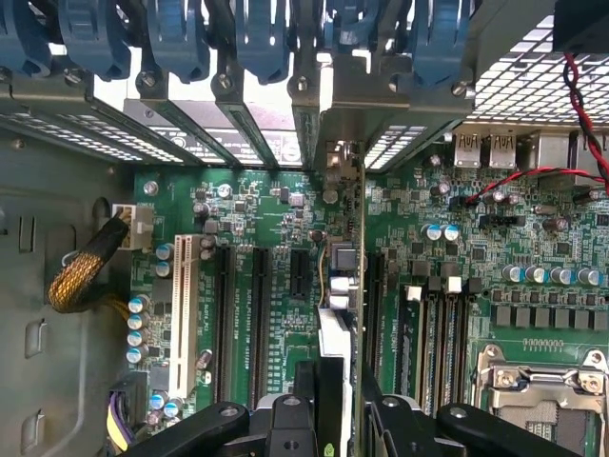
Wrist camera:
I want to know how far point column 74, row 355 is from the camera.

17.6cm.

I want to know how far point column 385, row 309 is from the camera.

20.6cm.

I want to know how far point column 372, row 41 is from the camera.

9.4cm.

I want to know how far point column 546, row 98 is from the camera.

13.9cm.

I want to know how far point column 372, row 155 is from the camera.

15.8cm.

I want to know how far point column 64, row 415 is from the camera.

17.0cm.

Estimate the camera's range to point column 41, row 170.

14.9cm.

